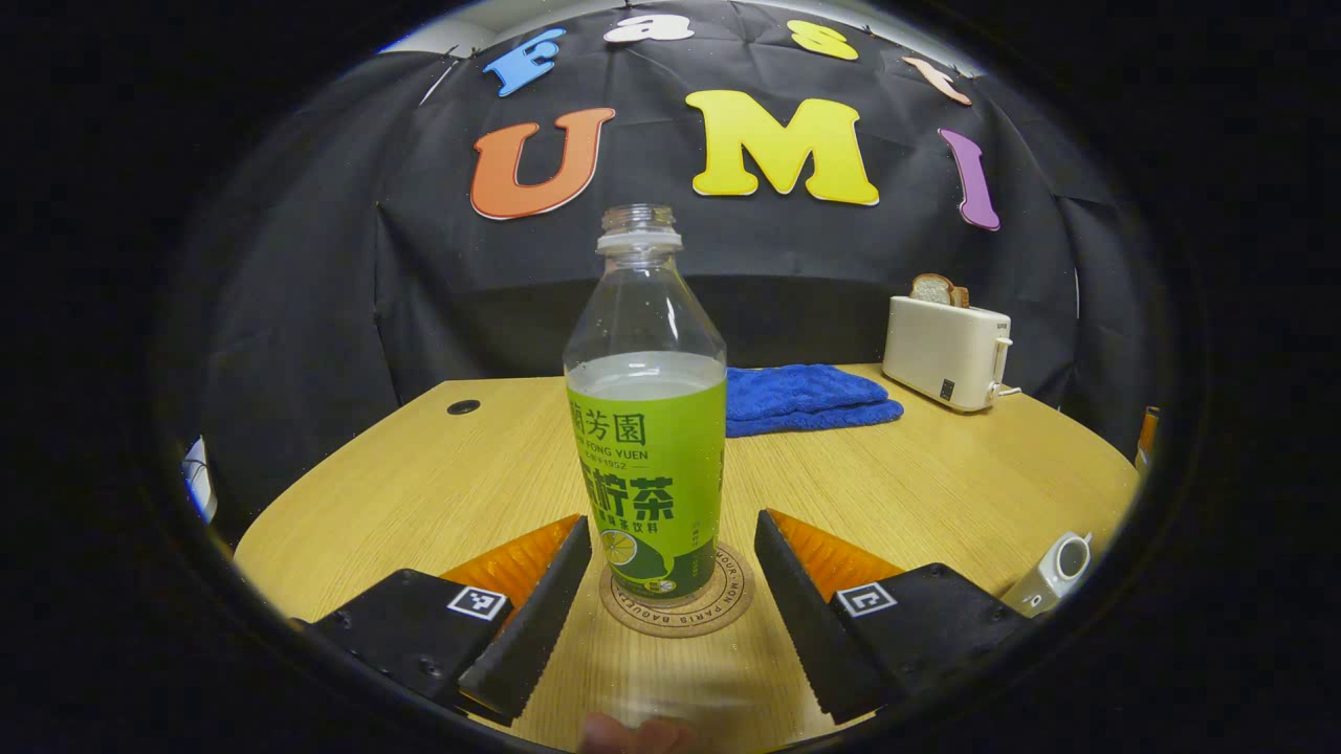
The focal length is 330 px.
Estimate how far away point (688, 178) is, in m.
0.443
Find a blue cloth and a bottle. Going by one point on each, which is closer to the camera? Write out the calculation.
Blue cloth: pixel (803, 396), depth ≈ 35.8 cm
Bottle: pixel (644, 354), depth ≈ 9.6 cm
Compare the depths: 9.6 < 35.8
Closer: bottle
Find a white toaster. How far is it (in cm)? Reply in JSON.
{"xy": [947, 341], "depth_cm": 32.8}
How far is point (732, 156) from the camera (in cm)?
42.1
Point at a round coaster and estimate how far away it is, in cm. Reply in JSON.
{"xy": [691, 616], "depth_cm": 12.3}
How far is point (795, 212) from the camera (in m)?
0.450
